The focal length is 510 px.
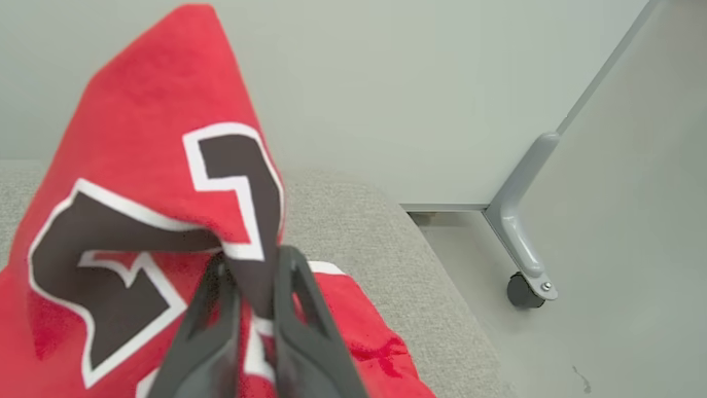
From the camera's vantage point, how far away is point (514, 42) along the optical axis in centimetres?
76.3

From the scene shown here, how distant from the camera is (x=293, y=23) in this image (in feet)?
2.031

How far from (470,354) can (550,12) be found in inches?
22.06

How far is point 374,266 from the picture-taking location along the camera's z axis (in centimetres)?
37.5

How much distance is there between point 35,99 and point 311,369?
2.046ft

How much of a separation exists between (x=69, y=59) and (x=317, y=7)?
0.298 meters

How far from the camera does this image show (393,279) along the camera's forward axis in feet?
1.228

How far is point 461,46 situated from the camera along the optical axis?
736 millimetres

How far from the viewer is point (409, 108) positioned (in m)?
0.780

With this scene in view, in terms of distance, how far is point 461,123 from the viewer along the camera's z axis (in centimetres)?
84.0

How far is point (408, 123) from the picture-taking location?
31.48 inches

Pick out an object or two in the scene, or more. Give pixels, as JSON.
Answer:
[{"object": "red jersey", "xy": [135, 91]}]

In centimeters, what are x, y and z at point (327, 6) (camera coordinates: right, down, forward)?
(-3.2, -23.0, 62.1)

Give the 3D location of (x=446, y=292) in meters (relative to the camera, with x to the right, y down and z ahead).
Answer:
(0.064, 0.067, 0.384)
